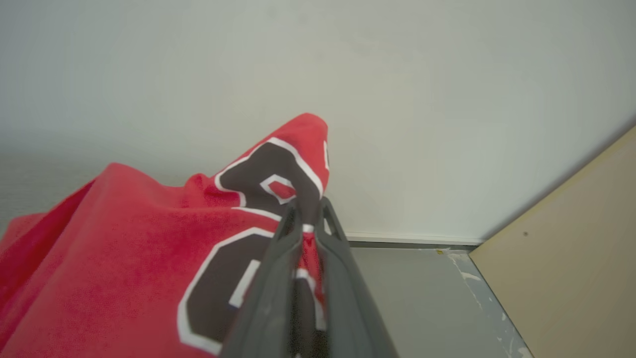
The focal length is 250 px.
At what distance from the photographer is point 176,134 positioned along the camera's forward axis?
37.7 centimetres

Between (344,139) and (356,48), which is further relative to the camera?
(344,139)

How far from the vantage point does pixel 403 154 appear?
1.572 ft

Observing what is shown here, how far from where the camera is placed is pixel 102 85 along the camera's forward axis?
313 millimetres

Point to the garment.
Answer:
(123, 238)

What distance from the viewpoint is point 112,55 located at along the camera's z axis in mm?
293

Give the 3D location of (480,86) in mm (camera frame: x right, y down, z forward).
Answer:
(269, -184, 398)

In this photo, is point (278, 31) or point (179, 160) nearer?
point (278, 31)

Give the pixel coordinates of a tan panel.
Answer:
[571,238]

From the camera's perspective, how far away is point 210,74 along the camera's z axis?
0.331 m

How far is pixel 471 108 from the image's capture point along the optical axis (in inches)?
16.77

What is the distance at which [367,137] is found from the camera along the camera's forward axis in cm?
44.1

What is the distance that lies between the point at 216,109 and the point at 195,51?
0.256 feet

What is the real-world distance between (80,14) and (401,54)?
0.403 m

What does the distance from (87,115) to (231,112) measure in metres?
0.200

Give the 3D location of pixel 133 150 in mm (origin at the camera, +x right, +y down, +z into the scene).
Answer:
(-296, -75, 381)

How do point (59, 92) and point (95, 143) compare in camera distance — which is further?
point (95, 143)

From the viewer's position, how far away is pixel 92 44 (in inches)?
11.05

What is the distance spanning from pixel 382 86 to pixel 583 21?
31.9 centimetres
